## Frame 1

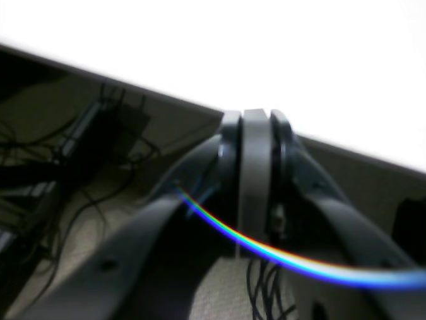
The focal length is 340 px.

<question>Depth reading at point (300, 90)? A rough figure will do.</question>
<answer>Roughly 18 centimeters</answer>
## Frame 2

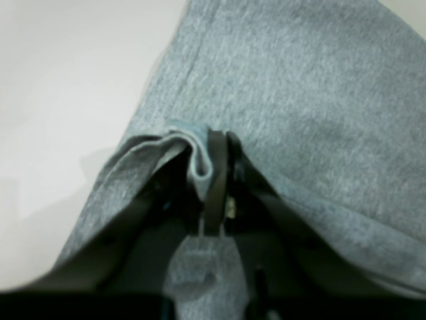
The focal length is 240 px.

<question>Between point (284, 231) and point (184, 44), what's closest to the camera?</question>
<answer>Point (284, 231)</answer>
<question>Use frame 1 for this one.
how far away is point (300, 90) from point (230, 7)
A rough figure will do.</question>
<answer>Roughly 7 centimeters</answer>
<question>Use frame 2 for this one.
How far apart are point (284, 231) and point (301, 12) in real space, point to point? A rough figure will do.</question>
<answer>Roughly 18 centimeters</answer>
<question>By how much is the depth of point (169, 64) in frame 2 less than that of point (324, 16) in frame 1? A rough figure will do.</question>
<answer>3 centimeters</answer>
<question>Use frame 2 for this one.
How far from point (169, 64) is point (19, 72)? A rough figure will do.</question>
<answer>Roughly 9 centimeters</answer>
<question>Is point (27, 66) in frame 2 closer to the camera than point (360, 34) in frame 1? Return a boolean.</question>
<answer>True</answer>
